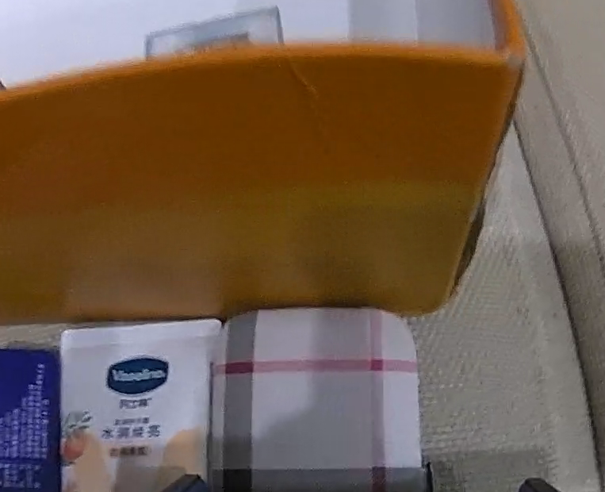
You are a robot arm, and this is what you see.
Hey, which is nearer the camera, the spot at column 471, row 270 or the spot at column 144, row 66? the spot at column 144, row 66
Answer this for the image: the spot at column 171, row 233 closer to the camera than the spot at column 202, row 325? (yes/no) yes
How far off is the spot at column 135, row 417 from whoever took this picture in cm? 16.8 cm
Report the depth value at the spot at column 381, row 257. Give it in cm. 14.9 cm
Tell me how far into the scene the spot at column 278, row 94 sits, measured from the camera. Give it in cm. 9.9 cm
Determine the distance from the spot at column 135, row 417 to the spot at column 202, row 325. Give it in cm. 3.5 cm
